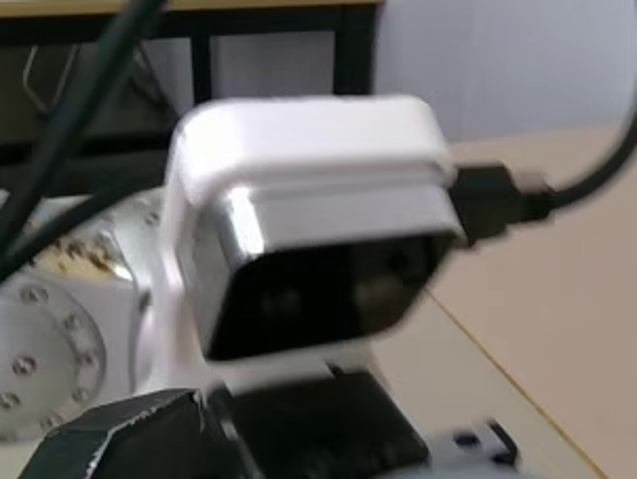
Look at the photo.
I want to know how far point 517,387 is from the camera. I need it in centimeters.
48 cm
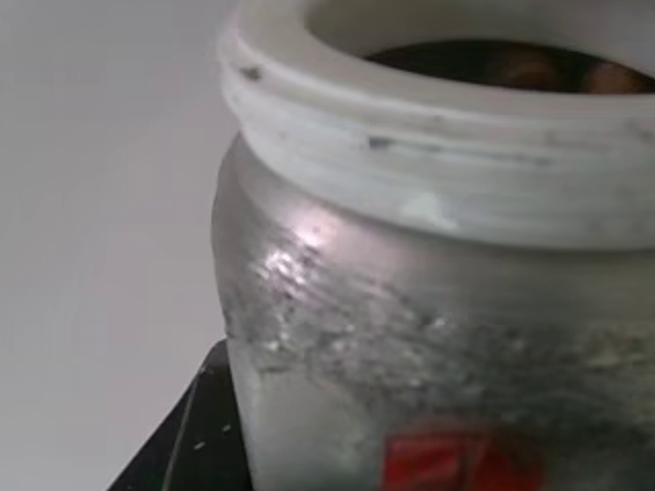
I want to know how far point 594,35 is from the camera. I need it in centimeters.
7 cm
